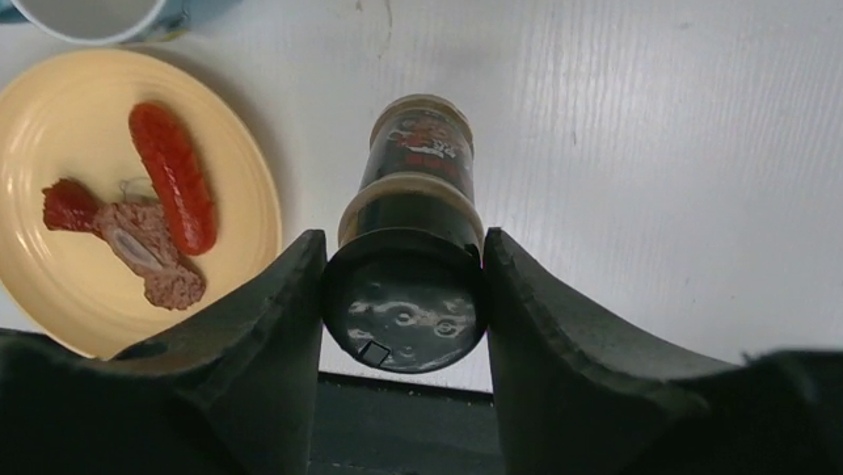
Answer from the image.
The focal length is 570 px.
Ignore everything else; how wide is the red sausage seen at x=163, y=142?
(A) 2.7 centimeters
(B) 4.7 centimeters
A
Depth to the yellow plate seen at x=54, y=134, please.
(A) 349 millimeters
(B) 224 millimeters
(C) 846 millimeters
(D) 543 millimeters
A
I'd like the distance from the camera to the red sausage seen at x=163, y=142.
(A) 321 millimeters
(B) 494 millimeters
A
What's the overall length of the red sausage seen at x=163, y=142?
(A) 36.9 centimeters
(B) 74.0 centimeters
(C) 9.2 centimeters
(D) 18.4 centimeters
C
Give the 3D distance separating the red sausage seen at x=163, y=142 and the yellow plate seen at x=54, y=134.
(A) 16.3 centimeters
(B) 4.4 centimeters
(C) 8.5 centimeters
C
